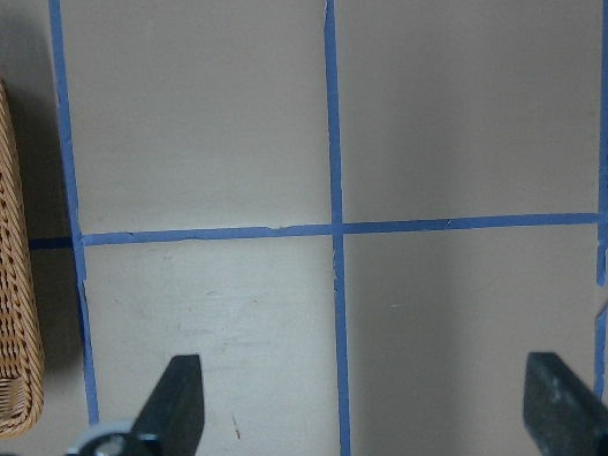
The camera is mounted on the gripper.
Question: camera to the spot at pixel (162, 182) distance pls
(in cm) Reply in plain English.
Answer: Looks like 48.7 centimetres.

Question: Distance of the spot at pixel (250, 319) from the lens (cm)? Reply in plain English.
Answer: I'd estimate 49.7 centimetres.

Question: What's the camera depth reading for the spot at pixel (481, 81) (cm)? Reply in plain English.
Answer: Looks like 46.3 centimetres.

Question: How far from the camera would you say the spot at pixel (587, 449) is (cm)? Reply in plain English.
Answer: About 10.7 centimetres.

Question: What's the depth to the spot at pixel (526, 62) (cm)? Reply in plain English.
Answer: Close to 46.0 centimetres.

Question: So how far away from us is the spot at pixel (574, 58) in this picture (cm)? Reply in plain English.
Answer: It's about 45.7 centimetres away.

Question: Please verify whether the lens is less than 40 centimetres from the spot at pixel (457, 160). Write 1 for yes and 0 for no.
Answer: 0

